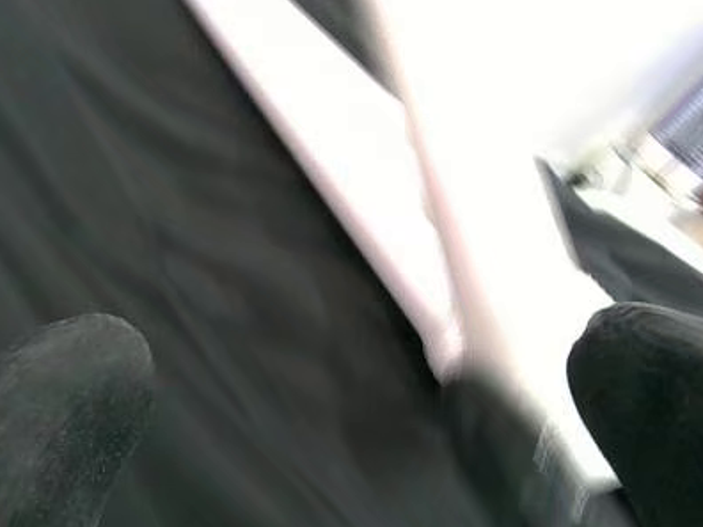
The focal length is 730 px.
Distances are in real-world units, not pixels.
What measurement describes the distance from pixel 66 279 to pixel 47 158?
0.232ft

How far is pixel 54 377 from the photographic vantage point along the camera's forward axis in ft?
0.25

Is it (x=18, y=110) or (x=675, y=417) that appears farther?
(x=18, y=110)

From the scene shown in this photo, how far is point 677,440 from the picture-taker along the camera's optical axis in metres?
0.08

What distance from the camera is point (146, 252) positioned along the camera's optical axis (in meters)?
0.29

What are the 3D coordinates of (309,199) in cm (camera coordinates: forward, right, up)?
(38.4, -2.2, 3.4)

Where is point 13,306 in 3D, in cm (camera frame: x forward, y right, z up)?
(22.7, -11.0, -1.4)

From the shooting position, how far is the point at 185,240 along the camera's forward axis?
30.8cm

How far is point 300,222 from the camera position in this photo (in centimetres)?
36.5

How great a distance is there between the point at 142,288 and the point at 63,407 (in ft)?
0.67

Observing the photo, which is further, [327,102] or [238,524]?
[327,102]

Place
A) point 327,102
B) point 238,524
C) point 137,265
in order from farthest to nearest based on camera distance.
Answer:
point 327,102, point 137,265, point 238,524

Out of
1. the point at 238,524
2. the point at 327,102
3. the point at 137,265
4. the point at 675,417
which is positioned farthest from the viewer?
the point at 327,102

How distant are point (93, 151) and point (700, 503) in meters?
0.29

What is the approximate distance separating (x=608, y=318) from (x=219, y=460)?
15.9 cm

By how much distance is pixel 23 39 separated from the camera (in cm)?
35.1

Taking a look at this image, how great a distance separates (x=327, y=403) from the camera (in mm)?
278

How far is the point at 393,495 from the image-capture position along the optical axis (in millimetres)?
256

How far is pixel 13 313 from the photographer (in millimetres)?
225

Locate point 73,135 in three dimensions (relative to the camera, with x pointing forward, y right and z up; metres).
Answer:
(0.317, -0.124, 0.057)

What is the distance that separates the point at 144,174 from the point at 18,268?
98 mm

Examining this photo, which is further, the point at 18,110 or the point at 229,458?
the point at 18,110

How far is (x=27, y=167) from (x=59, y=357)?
0.754 feet
